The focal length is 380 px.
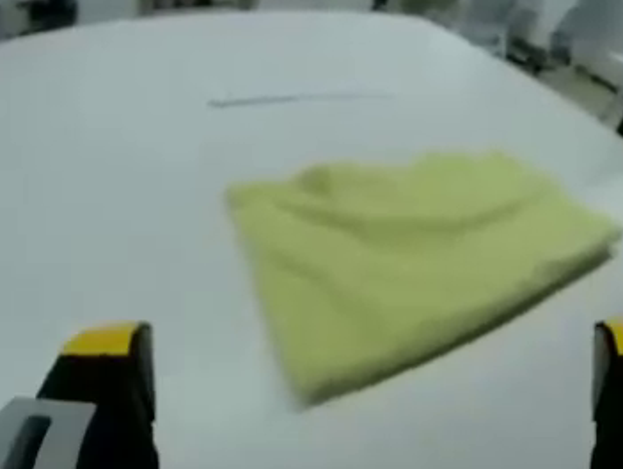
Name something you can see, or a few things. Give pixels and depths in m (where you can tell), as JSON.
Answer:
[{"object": "folded yellow garment", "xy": [409, 254], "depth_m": 0.313}, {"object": "white worktop", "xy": [18, 178]}]

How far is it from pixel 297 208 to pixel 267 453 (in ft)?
0.70

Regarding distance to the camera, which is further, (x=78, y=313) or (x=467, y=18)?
(x=467, y=18)

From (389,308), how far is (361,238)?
0.237 feet

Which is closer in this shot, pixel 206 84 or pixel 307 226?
pixel 307 226

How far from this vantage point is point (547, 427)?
0.20 m

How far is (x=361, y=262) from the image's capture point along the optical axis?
305mm

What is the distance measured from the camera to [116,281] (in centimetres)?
27.0

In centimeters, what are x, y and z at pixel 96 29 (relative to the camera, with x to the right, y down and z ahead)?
(-59.4, -49.5, 77.0)

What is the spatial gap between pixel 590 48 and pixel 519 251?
4777mm

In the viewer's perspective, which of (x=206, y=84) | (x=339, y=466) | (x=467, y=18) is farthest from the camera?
(x=467, y=18)

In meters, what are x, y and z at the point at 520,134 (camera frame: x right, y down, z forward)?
(0.323, -0.148, 0.505)

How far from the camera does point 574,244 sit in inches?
12.68

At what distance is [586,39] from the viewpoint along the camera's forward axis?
10.516ft

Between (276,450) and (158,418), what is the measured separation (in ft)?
0.24

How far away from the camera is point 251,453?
0.19 metres

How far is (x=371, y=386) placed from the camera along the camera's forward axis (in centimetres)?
23.0

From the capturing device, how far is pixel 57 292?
9.94 inches
